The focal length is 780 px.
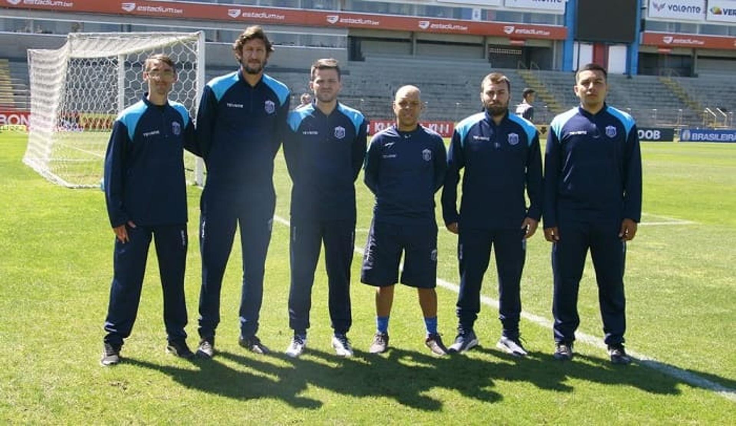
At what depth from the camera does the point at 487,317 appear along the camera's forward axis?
599 centimetres

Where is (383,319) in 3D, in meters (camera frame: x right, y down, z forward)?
(0.10, 0.70, 5.16)

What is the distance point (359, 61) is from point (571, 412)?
45.8m

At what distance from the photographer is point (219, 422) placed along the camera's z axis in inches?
152

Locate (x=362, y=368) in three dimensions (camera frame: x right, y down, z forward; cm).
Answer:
(-4, 94, 475)

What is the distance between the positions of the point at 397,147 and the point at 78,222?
624cm

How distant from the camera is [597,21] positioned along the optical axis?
173ft

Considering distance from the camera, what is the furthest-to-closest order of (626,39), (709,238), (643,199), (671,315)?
(626,39)
(643,199)
(709,238)
(671,315)

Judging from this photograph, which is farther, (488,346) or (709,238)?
(709,238)

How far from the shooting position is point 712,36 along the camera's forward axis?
56906 mm

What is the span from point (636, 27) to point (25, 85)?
38.8m

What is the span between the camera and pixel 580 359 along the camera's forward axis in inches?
198

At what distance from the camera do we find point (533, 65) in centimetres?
5488

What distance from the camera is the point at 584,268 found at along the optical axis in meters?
8.16

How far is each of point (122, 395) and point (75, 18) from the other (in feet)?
140

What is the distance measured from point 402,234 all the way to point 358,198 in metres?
8.29

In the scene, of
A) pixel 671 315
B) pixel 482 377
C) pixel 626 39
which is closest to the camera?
pixel 482 377

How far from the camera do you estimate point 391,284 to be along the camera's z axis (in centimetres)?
512

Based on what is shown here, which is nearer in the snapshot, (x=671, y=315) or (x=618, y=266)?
(x=618, y=266)

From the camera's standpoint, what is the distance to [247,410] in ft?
13.3

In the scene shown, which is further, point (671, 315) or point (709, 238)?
point (709, 238)

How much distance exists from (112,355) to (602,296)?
3094 mm

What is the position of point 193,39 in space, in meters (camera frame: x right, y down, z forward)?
(-2.95, -2.94, 13.27)
